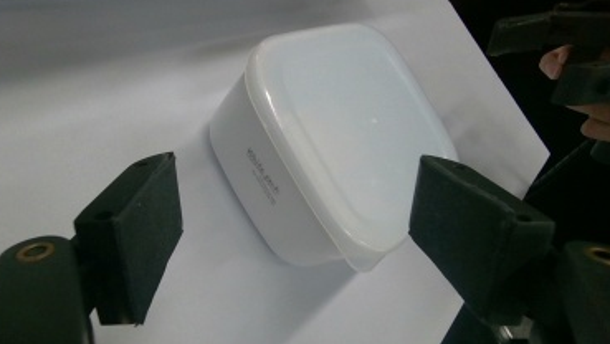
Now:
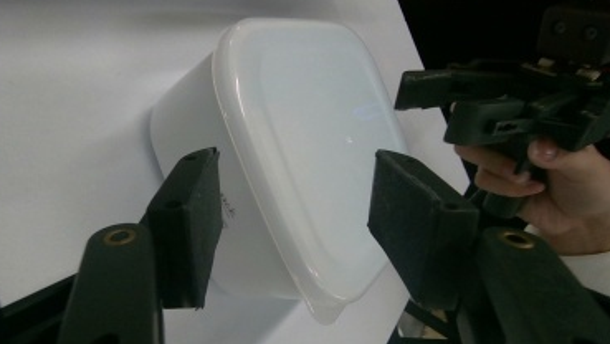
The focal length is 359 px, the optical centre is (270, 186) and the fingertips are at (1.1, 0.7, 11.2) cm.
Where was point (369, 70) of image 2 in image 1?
[393, 59]
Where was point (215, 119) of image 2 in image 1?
[256, 126]
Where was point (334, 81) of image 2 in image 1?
[356, 75]
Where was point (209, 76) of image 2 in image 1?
[245, 90]
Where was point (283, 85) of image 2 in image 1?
[306, 86]
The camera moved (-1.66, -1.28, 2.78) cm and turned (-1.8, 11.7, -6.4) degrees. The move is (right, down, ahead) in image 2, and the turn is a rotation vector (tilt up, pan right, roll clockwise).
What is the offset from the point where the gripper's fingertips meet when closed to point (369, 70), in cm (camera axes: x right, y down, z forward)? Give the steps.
In image 1: (393, 59)
Lens distortion: small
With the camera's turn undone = (393, 59) rotated by (1.8, -11.7, 6.4) degrees = (330, 63)
Parallax in x = 330 − 369 = -39 px
Pixels from centre = 330 − 270 = 60 px
Depth = (focal length × move right − pixels from centre × move ahead) / parallax = (359 × (-1.66) − 60 × 2.78) / (-39) = (-595.94 − 166.8) / (-39) = -762.74 / (-39) = 19.6 cm
Right of the camera = (x − centre x) × depth / focal length = (369 − 270) × 19.6 / 359 = 5.4 cm
Down from the camera = (y − centre y) × depth / focal length = (70 − 186) × 19.6 / 359 = -6.3 cm
From the fingertips = (right, down, depth) − fingertips = (5.4, -6.3, 19.6) − (1.1, 0.7, 11.2) = (4.3, -7.0, 8.4) cm
Is that point where the fingertips would close? no
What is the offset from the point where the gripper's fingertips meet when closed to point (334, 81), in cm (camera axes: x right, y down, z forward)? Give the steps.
In image 1: (356, 75)
Lens distortion: small
With the camera's turn undone = (356, 75) rotated by (1.8, -11.7, 6.4) degrees = (294, 72)
Parallax in x = 294 − 334 = -40 px
Pixels from centre = 294 − 270 = 24 px
Depth = (focal length × move right − pixels from centre × move ahead) / parallax = (359 × (-1.66) − 24 × 2.78) / (-40) = (-595.94 − 66.72) / (-40) = -662.66 / (-40) = 16.6 cm
Right of the camera = (x − centre x) × depth / focal length = (334 − 270) × 16.6 / 359 = 3.0 cm
Down from the camera = (y − centre y) × depth / focal length = (81 − 186) × 16.6 / 359 = -4.9 cm
From the fingertips = (right, down, depth) − fingertips = (3.0, -4.9, 16.6) − (1.1, 0.7, 11.2) = (1.9, -5.6, 5.4) cm
Is that point where the fingertips would close? no
